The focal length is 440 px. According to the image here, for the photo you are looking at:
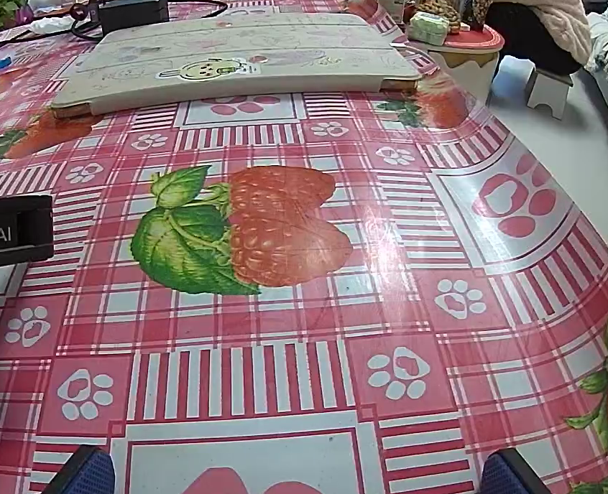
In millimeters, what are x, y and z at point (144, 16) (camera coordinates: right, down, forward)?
(-155, -239, 385)

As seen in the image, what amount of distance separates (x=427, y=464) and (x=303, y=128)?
183 mm

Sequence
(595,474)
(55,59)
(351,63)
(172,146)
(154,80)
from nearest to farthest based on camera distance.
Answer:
(595,474), (172,146), (154,80), (351,63), (55,59)

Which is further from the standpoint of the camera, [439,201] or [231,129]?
[231,129]

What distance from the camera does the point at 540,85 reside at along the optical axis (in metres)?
1.63

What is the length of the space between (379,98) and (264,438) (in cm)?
22.8

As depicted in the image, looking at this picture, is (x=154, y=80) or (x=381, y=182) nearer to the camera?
(x=381, y=182)

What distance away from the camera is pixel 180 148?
0.22m

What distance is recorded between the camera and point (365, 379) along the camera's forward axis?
12.6cm

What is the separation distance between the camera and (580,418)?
0.11m

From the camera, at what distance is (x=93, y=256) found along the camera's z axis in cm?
16.1

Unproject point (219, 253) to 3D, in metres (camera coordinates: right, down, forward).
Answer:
(-0.031, 0.002, 0.163)

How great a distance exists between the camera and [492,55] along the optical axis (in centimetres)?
118.9

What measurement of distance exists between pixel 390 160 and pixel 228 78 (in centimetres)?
11.8

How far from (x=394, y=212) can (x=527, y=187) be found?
0.06 metres

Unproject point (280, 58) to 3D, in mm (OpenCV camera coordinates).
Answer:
(-15, -133, 290)

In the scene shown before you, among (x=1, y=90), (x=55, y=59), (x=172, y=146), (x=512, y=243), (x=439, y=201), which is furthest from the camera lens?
(x=55, y=59)

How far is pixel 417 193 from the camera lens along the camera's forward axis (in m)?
0.19

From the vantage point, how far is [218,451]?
0.11 meters

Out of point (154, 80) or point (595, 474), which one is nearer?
point (595, 474)

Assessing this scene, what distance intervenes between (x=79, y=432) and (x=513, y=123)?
5.821ft

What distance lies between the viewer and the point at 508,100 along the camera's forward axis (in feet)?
5.61

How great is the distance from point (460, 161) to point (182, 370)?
169 mm
